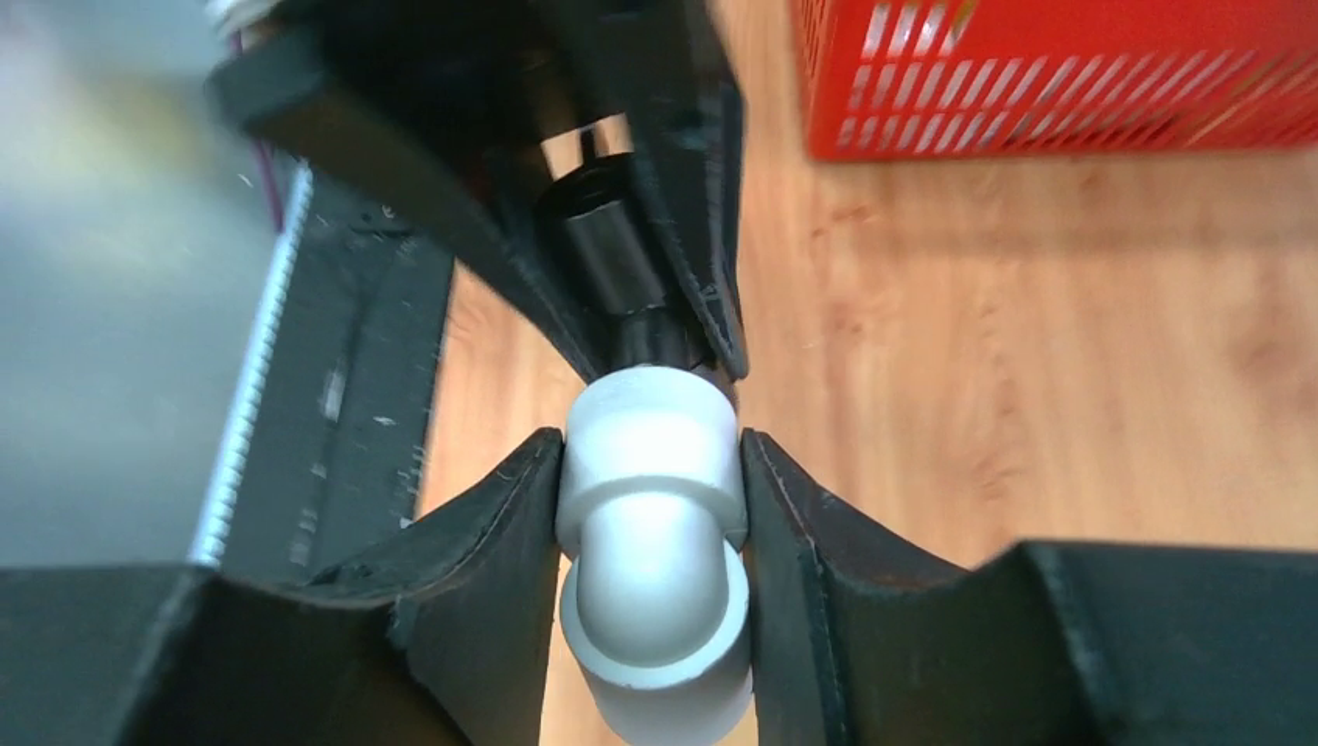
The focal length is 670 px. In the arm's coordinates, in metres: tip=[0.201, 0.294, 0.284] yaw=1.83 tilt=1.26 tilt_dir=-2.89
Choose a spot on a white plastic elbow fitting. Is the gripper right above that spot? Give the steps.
White plastic elbow fitting: at (652, 498)
Going straight down, the gripper lands at: (625, 449)
Gap right in the image ≈ 0.006 m
Gap up in the image ≈ -0.016 m
Image right, in the arm's axes = (cos(yaw), sin(yaw)) = (cos(1.83), sin(1.83)) = (-0.256, 0.967)
Image up, in the arm's axes = (-sin(yaw), cos(yaw)) = (-0.967, -0.256)
Move = gap right × image right + gap up × image up = 0.006 × (-0.256, 0.967) + (-0.016) × (-0.967, -0.256) = (0.014, 0.010) m
Target = tip + move = (0.201, 0.294) + (0.014, 0.010) = (0.215, 0.304) m
Distance to move = √(0.014² + 0.010²) = 0.017 m
Lined up (within 0.02 m)? 0.017 < 0.02, so yes
